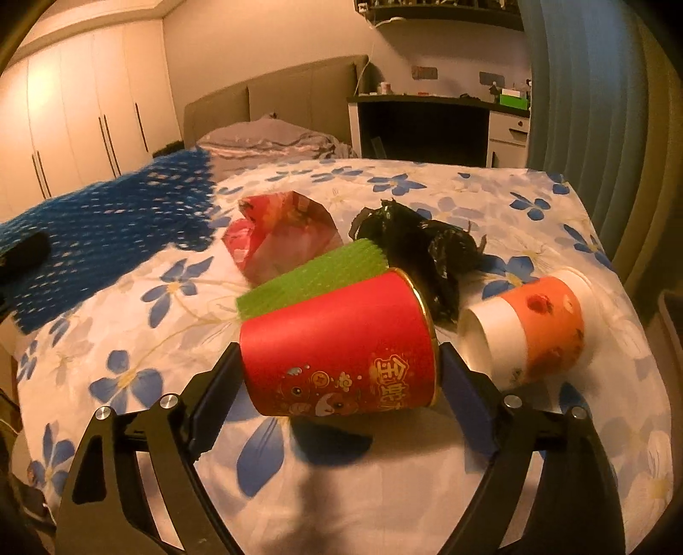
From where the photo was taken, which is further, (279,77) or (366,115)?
(279,77)

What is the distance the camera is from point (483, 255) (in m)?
0.251

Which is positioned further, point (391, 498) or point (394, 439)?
point (394, 439)

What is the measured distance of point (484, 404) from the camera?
0.222 ft

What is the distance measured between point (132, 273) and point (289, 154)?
118.4cm

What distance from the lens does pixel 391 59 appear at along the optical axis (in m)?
1.319

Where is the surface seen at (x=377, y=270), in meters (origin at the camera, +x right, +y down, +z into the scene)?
(0.028, -0.007, 0.195)

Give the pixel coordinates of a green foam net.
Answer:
(312, 278)

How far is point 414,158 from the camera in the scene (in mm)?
1441

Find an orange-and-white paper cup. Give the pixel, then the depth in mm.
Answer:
(529,329), 109 mm

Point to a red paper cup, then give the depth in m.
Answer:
(342,350), 0.106 m

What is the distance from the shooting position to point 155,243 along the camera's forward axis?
0.460ft

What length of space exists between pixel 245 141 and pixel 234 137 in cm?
13.3

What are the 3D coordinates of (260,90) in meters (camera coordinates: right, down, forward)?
(-0.611, -1.446, 1.579)

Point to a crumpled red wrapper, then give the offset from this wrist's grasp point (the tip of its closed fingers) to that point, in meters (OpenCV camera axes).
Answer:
[282, 231], offset (-0.054, -0.081, 0.110)

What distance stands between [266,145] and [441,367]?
1662mm

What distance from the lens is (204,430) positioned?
0.065m

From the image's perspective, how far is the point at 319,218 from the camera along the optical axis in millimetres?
242

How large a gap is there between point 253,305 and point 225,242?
107mm

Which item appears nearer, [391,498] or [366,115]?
[391,498]

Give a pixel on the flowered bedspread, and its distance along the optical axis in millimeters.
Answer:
(491, 205), 344 millimeters

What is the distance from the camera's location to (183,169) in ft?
0.482

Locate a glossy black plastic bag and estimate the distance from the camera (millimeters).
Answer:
(423, 248), 190 millimeters
